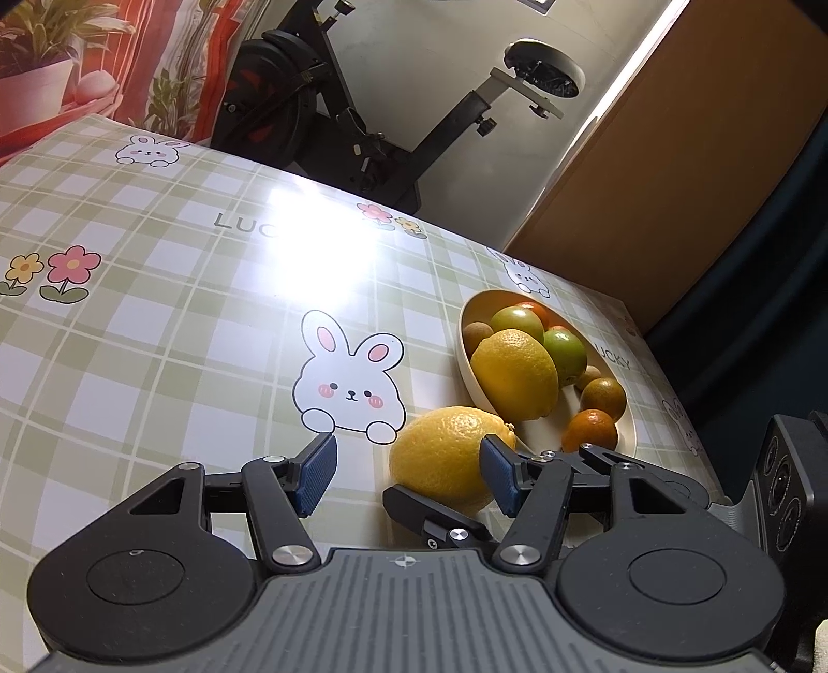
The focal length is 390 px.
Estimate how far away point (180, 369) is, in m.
0.178
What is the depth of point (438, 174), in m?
1.206
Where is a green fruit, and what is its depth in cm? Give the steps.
Position in the image: (513, 316)
Opposite edges: (493, 316), (543, 328)
Span in pixels = √((543 − 493)² + (328 − 316)²) = 51 px
Real span ≈ 4.0 cm
Distance = focal length × real span / span in pixels = 390 × 4.0 / 51 = 30.6 cm
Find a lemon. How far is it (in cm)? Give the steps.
Position in the image: (516, 372)
Opposite edges: (486, 395), (550, 355)
Span in pixels = √((550 − 486)² + (395 − 355)²) = 75 px
Real span ≈ 4.8 cm
Distance = focal length × real span / span in pixels = 390 × 4.8 / 75 = 25.0 cm
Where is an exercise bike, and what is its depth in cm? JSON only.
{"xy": [268, 120], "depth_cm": 91.8}
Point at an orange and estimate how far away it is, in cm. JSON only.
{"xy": [590, 426], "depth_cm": 25.1}
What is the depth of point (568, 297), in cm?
48.8
